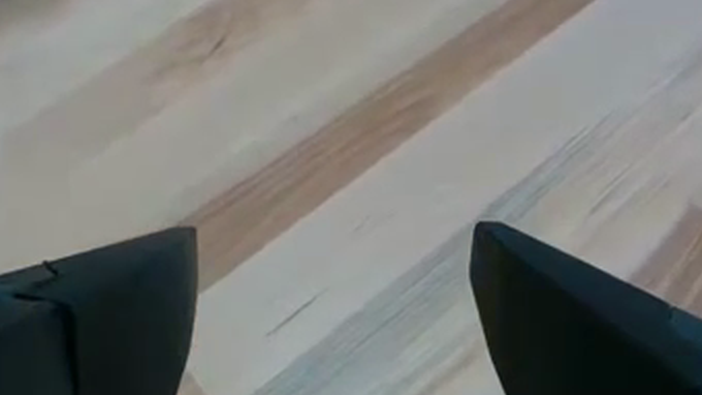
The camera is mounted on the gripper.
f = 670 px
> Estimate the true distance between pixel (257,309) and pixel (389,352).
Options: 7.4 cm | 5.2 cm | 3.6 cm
5.2 cm
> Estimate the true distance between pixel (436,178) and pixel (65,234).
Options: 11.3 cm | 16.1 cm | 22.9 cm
16.1 cm
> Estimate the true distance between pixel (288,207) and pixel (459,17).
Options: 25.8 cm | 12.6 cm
12.6 cm
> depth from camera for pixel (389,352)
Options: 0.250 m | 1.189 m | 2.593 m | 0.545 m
0.250 m
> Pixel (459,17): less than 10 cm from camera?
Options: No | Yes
No
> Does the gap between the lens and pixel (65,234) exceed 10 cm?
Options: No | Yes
Yes
